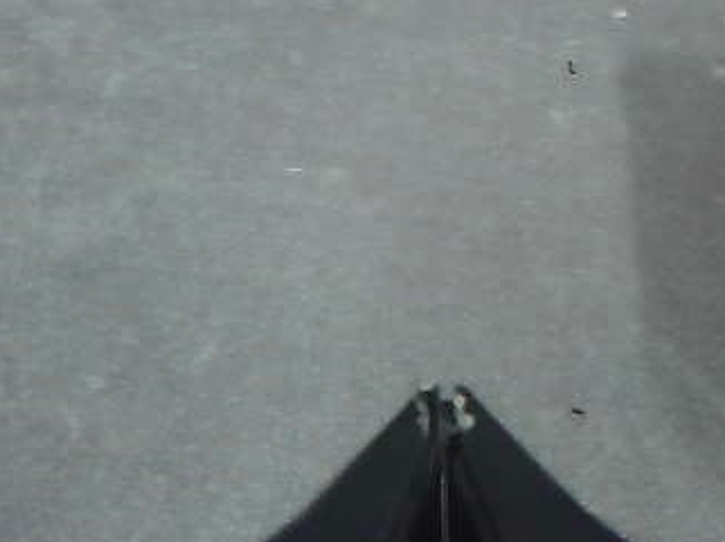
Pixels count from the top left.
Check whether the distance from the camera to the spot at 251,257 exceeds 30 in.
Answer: No.
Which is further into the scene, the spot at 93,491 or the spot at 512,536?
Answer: The spot at 93,491.
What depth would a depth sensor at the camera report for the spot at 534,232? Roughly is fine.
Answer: 15 in.
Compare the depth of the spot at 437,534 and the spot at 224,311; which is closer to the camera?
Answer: The spot at 437,534.
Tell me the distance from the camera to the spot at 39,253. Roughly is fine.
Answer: 15 in.
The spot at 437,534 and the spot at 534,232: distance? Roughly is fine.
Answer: 11 in.
